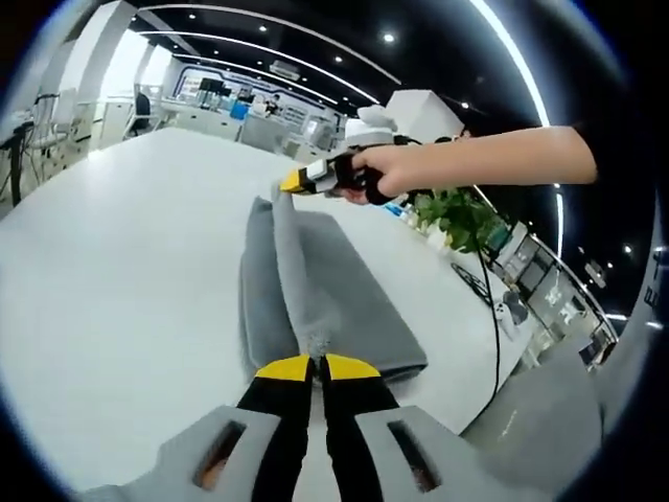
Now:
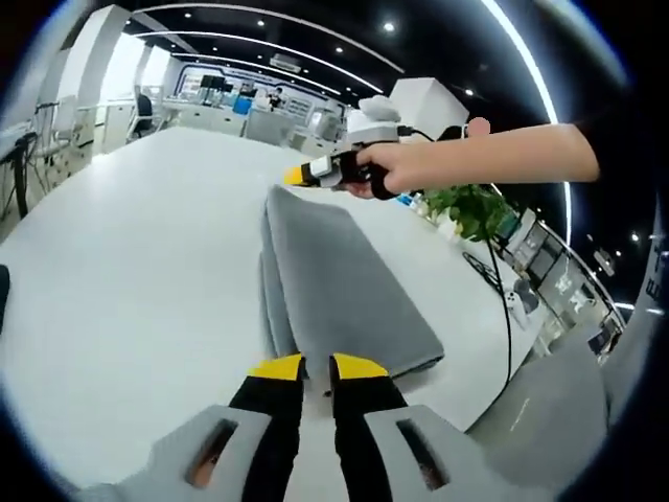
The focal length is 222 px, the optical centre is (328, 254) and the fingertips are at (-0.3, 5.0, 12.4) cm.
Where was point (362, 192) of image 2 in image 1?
[356, 199]
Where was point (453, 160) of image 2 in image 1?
[449, 161]
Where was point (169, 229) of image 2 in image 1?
[158, 229]
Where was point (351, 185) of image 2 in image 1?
[346, 191]
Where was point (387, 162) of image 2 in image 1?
[382, 165]
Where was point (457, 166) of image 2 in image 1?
[453, 167]
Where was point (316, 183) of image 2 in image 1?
[310, 188]
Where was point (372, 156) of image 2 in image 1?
[368, 159]
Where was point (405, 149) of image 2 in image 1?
[400, 151]
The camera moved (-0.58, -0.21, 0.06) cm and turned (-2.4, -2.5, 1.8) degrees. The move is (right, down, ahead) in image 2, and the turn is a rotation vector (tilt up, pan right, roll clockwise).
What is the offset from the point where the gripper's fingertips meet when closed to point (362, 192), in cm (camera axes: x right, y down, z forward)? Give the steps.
In image 1: (356, 199)
Lens distortion: small
Without the rotation = (356, 199) rotated by (2.4, 2.5, -1.8) degrees = (364, 188)
Disparity in y = 188 − 192 = -4 px, too small to triangulate
Depth ≈ 30.5 cm
Right of the camera ≈ 4.9 cm
Down from the camera ≈ -8.8 cm
From the fingertips = (right, down, depth) − fingertips = (4.9, -8.8, 30.5) − (-0.3, 5.0, 12.4) = (5.2, -13.8, 18.1) cm
Between the fingers? no
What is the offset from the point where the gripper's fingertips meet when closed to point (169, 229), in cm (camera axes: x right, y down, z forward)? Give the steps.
In image 1: (158, 229)
Lens distortion: too large to triangulate
Depth ≈ 22.4 cm
Right of the camera ≈ -19.7 cm
Down from the camera ≈ -3.1 cm
From the fingertips = (right, down, depth) − fingertips = (-19.7, -3.1, 22.4) − (-0.3, 5.0, 12.4) = (-19.4, -8.1, 10.0) cm
Between the fingers? no
